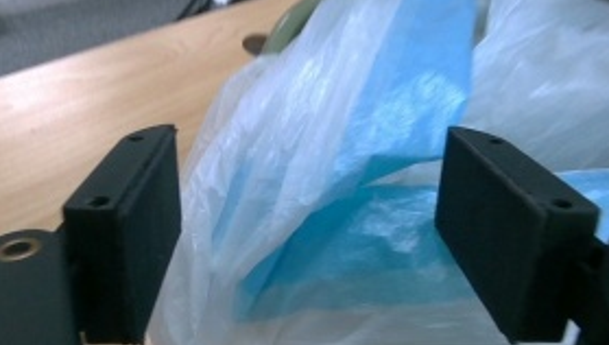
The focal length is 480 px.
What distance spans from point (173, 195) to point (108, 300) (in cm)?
3.0

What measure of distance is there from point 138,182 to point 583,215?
0.244 ft

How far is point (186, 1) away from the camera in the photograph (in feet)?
5.619

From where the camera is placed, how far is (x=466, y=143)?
0.332 feet

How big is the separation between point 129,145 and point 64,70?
0.392 metres

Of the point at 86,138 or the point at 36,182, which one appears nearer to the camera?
the point at 36,182

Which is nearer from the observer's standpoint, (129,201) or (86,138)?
(129,201)

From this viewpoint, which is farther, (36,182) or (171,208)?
(36,182)

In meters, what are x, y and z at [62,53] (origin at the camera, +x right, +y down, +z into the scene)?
(-0.729, -0.358, 1.388)

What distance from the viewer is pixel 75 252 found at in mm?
75

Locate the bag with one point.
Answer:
[586,86]

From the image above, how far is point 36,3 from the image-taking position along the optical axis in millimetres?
1528

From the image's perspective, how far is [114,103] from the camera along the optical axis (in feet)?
1.358

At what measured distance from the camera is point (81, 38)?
1.455m

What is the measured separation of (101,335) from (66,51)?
5.039ft

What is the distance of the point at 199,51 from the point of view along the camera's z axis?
0.494 metres

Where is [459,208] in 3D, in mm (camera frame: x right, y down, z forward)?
(33, 8, 103)

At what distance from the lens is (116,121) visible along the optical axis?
401 millimetres
